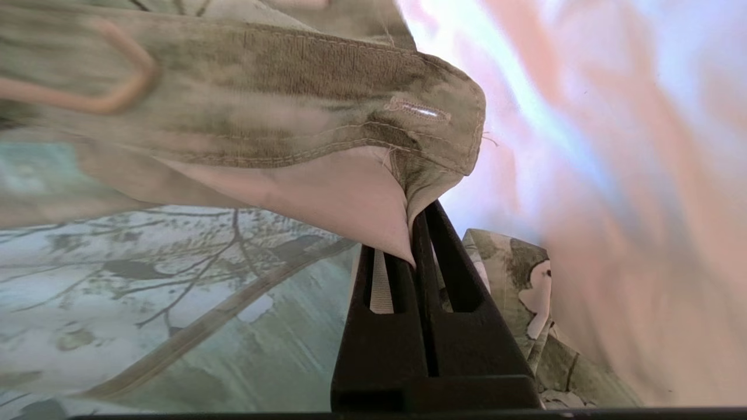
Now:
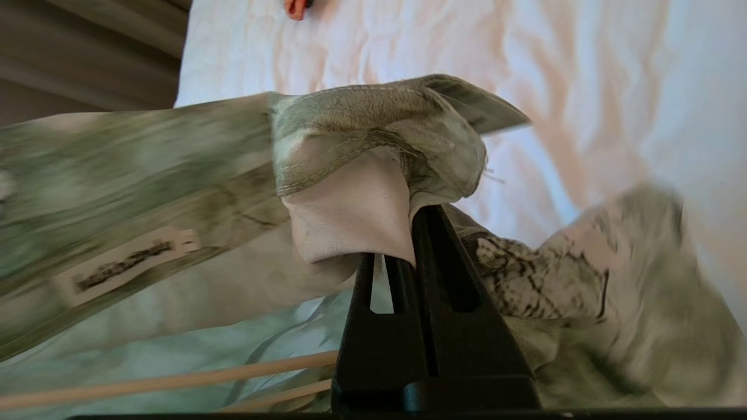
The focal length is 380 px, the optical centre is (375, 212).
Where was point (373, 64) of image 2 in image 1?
out of view
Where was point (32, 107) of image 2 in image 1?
out of view
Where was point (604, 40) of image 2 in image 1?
out of view
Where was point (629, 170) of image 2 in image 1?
[610, 34]
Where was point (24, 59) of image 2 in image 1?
out of view
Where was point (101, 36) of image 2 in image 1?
out of view
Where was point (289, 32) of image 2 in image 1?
out of view
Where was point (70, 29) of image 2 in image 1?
out of view
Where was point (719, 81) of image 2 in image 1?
out of view
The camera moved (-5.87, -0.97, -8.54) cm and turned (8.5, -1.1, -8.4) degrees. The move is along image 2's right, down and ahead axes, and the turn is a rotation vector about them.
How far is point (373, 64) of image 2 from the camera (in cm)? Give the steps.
Same point in image 1: out of view, so can't triangulate
Estimated depth ≈ 46.3 cm
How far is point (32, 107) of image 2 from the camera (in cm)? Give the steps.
Same point in image 1: out of view, so can't triangulate
Estimated depth ≈ 108.2 cm
